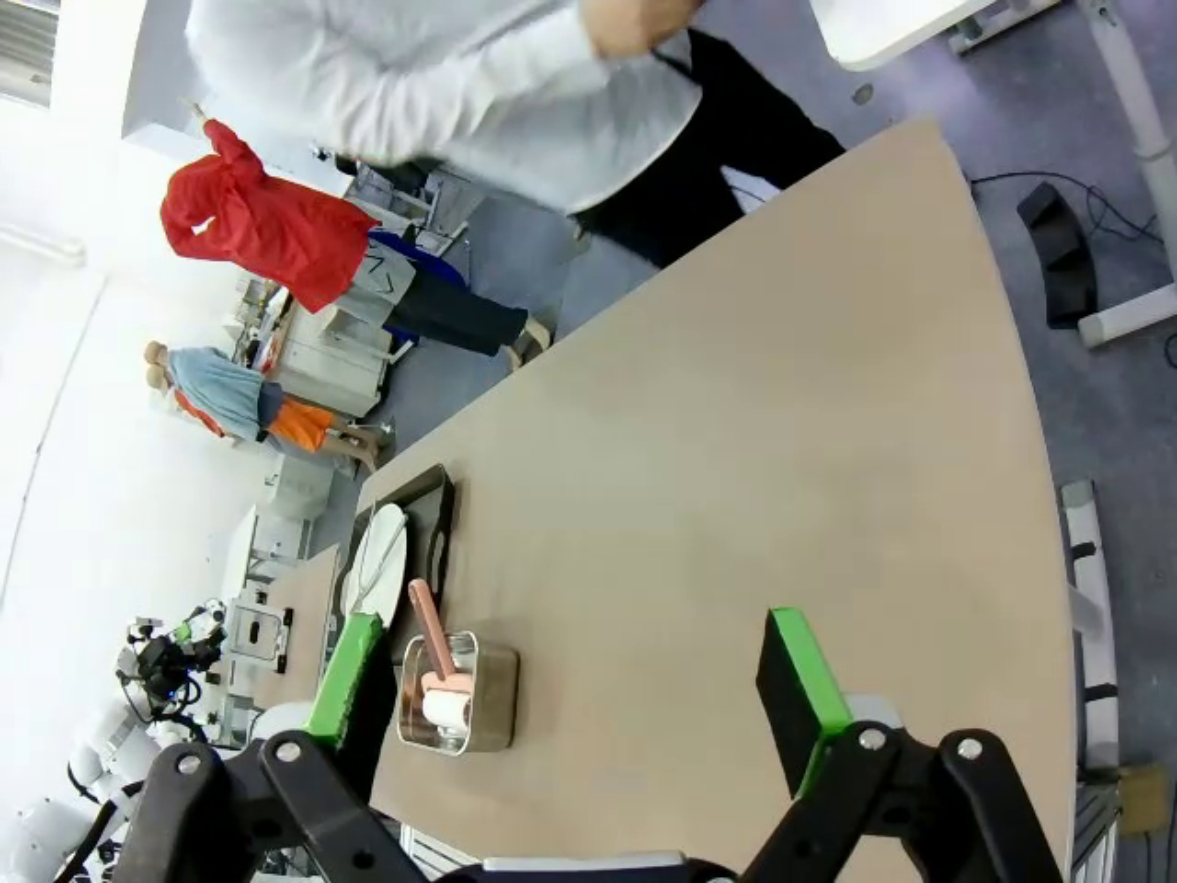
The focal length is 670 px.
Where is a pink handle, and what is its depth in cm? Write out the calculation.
Location: (418, 589)
Endpoints: (415, 580), (446, 675)
Apparent span = sqrt((446 - 415)^2 + (675 - 580)^2) = 100 px
Physical span: about 10.5 cm
Depth = focal length * physical span / apparent span = 670 * 10.5 / 100 = 70.3 cm
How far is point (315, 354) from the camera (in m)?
4.382
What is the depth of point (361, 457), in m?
4.392
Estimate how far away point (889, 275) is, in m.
0.434
